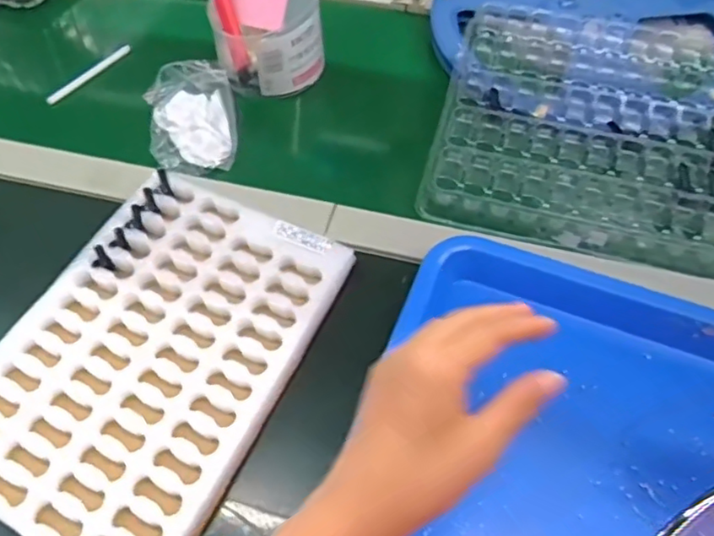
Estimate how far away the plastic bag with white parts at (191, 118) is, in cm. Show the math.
Endpoints: (190, 60), (190, 174)
Physical span ≈ 10.6 cm
Span in the image = 174 − 60 = 114 px
Focal length ≈ 620 px
Distance from the camera = focal length × physical span / span in the image = 620 × 10.6 / 114 = 57.6 cm
